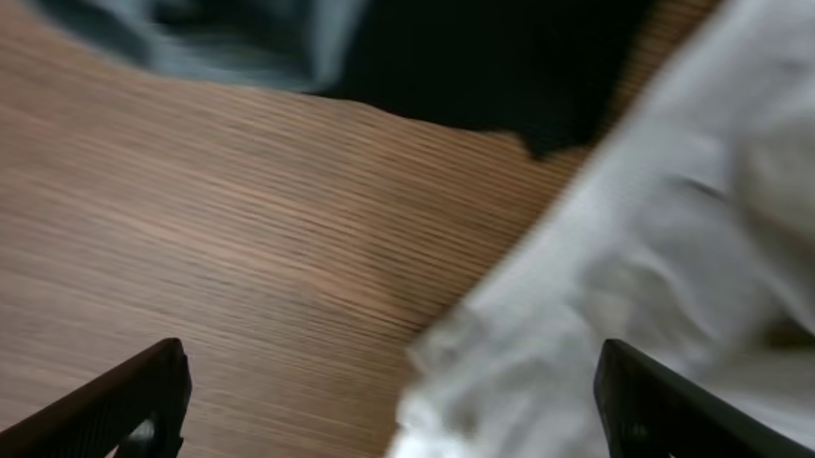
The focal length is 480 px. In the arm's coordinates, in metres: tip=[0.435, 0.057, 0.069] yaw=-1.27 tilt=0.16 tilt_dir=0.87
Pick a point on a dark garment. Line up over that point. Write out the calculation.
Dark garment: at (461, 27)
Spot straight below the gripper: (412, 220)
Offset right in the image ≈ 0.013 m
Offset up in the image ≈ 0.064 m
Image right, in the arm's axes = (cos(yaw), sin(yaw)) = (cos(-1.27), sin(-1.27)) = (0.296, -0.955)
Image up, in the arm's axes = (-sin(yaw), cos(yaw)) = (0.955, 0.296)
Move = offset right · image right + offset up · image up = 0.013 · (0.296, -0.955) + 0.064 · (0.955, 0.296) = (0.065, 0.007) m
New position = tip + move = (0.435, 0.057) + (0.065, 0.007) = (0.500, 0.064) m
Distance to move = √(0.065² + 0.007²) = 0.065 m
Lined up already (within 0.02 m)? 0.065 ≥ 0.02, so no
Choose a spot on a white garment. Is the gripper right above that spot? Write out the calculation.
White garment: at (696, 242)
Spot straight below the gripper: (412, 220)
Offset right in the image ≈ 0.097 m
Offset up in the image ≈ -0.004 m
Image right, in the arm's axes = (cos(yaw), sin(yaw)) = (cos(-1.27), sin(-1.27)) = (0.296, -0.955)
Image up, in the arm's axes = (-sin(yaw), cos(yaw)) = (0.955, 0.296)
Move = offset right · image right + offset up · image up = 0.097 · (0.296, -0.955) + (-0.004) · (0.955, 0.296) = (0.025, -0.094) m
New position = tip + move = (0.435, 0.057) + (0.025, -0.094) = (0.460, -0.037) m
Distance to move = √(0.025² + (-0.094)²) = 0.097 m
Lined up (within 0.02 m)? 0.097 ≥ 0.02, so no
